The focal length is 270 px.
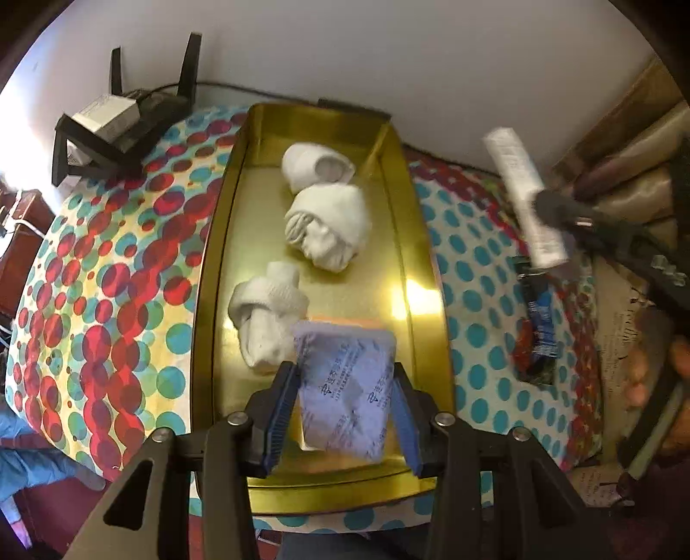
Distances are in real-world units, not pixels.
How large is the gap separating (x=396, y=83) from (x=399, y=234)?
216 millimetres

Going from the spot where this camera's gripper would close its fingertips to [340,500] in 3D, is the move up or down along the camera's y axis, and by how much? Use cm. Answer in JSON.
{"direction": "down", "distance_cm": 8.4}

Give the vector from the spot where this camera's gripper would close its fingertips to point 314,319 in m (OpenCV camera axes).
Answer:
(-0.020, -0.018, 0.066)

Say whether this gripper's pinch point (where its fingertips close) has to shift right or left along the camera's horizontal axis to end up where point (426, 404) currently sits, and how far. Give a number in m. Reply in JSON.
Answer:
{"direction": "right", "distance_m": 0.030}

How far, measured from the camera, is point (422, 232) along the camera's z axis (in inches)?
7.53

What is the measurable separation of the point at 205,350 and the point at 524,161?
0.805ft

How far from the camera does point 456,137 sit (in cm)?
30.6

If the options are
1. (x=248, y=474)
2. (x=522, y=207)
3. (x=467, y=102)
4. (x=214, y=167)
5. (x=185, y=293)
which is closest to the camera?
(x=248, y=474)

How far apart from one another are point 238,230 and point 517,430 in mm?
226

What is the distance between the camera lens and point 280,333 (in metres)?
0.15

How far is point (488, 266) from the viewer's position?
268mm

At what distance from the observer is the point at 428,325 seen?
18.3 centimetres

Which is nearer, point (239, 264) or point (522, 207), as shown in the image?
point (522, 207)

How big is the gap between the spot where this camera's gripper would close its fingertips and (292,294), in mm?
58

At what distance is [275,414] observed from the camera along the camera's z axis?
3.09 inches

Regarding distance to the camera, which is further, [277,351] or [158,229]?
[158,229]

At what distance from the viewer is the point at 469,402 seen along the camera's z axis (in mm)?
205

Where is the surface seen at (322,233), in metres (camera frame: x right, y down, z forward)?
(-0.013, -0.044, 0.180)

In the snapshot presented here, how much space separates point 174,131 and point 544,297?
19.52 inches

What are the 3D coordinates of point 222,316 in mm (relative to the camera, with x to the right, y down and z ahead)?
(-86, 14, 179)

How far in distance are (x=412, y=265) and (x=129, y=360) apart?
9.48 inches

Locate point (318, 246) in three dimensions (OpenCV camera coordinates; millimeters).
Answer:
(-16, -36, 184)

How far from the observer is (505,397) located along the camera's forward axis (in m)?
0.21

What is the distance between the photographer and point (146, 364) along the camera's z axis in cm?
15.4

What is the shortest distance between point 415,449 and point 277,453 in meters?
0.04

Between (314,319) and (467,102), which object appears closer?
(314,319)

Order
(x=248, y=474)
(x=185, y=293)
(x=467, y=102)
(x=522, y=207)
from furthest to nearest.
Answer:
(x=467, y=102) → (x=185, y=293) → (x=522, y=207) → (x=248, y=474)
